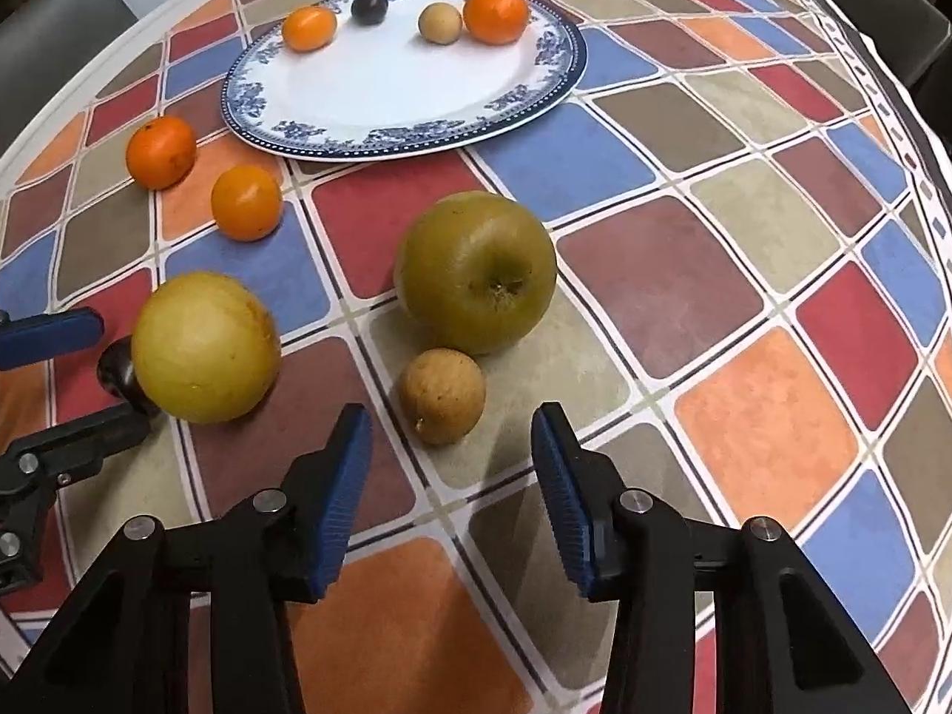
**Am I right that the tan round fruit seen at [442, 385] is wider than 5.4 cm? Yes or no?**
no

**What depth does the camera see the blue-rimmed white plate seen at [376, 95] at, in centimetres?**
22.5 cm

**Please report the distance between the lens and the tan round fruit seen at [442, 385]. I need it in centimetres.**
12.0 cm

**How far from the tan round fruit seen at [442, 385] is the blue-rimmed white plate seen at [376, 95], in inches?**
6.7 in

